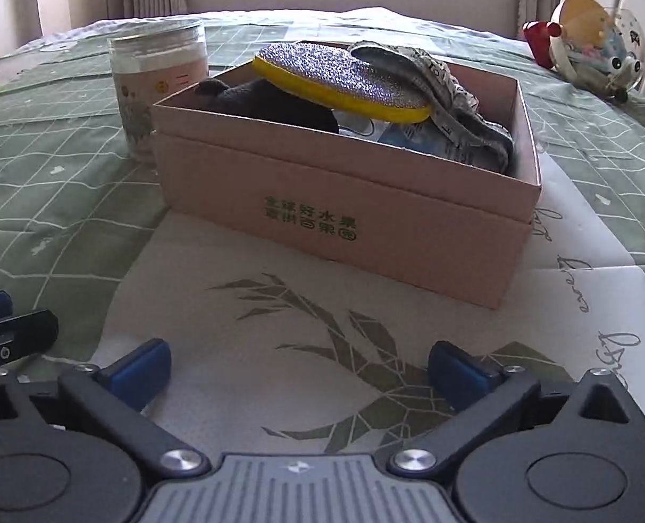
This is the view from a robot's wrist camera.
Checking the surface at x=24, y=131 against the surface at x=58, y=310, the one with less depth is the surface at x=58, y=310.
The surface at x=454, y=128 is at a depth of 0.20 m.
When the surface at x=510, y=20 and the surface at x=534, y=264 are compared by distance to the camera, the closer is the surface at x=534, y=264.
